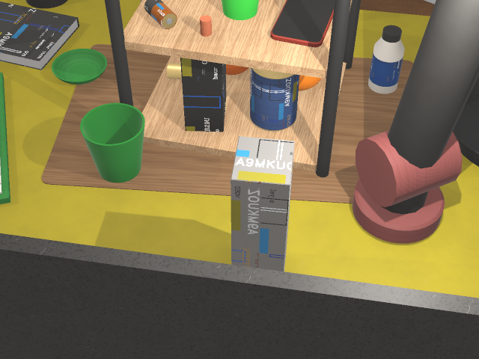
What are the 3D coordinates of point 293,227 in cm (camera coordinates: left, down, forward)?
(-7.6, 6.8, 102.6)

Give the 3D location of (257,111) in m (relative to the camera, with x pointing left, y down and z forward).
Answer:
(-0.027, -0.104, 1.125)

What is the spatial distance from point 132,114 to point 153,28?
131 millimetres

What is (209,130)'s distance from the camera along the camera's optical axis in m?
1.14

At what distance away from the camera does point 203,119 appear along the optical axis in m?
1.12

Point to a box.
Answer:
(260, 202)

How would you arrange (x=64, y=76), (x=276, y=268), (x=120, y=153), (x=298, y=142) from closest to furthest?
1. (x=276, y=268)
2. (x=120, y=153)
3. (x=298, y=142)
4. (x=64, y=76)

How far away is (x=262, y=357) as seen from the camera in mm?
813

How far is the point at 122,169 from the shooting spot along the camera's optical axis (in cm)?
105.8

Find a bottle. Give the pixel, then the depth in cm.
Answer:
(387, 61), 118.1 cm

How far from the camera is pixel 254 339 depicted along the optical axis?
2.590ft

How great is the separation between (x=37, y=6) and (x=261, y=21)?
1.859ft

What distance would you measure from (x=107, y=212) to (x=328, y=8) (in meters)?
0.43

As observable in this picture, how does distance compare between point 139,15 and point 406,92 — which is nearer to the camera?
point 406,92

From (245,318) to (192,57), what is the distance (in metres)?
0.40

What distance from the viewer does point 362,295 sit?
70.9cm

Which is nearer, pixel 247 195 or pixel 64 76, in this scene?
pixel 247 195

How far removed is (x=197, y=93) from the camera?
108.7cm

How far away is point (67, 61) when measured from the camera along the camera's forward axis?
50.11 inches
